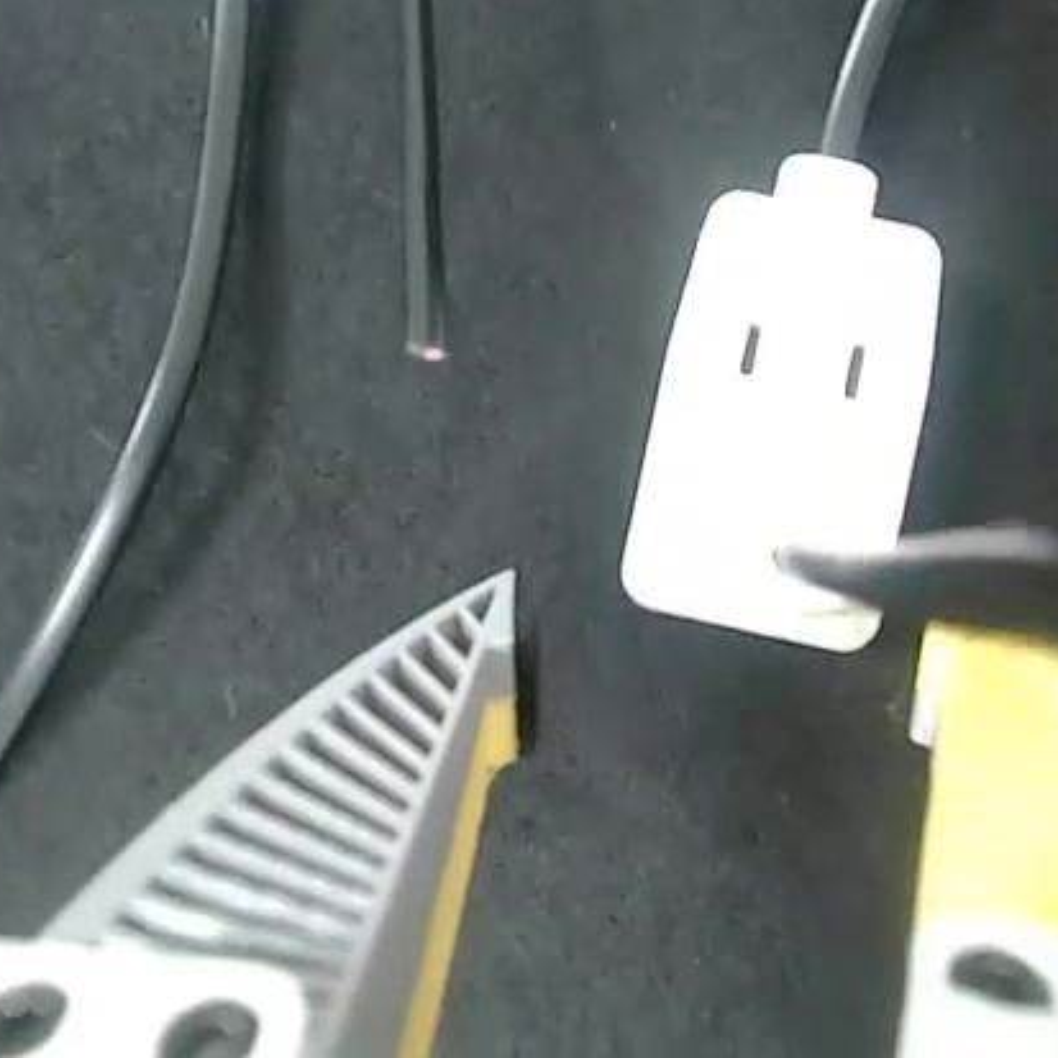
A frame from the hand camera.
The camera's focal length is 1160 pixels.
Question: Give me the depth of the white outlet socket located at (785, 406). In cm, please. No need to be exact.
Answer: 13 cm

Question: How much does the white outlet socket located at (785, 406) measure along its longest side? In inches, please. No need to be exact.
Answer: 2 in

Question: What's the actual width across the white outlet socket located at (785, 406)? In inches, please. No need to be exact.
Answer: 1 in

